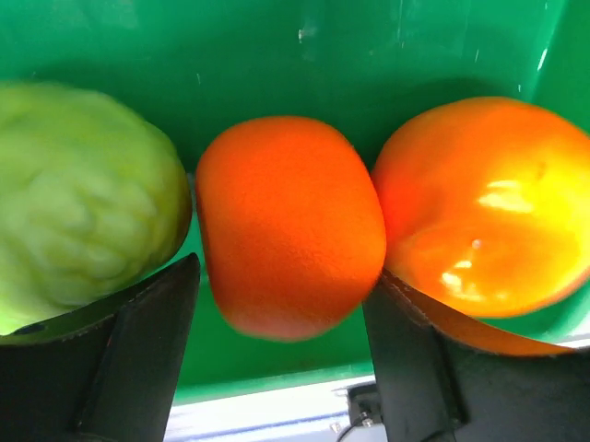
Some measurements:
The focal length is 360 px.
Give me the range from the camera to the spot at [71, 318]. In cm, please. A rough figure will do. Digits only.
8
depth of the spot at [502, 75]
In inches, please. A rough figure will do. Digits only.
5
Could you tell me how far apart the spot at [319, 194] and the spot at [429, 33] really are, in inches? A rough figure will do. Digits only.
3
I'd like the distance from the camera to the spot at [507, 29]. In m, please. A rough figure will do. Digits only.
0.13
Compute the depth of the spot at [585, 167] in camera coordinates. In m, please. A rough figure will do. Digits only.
0.11
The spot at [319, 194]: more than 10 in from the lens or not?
No.
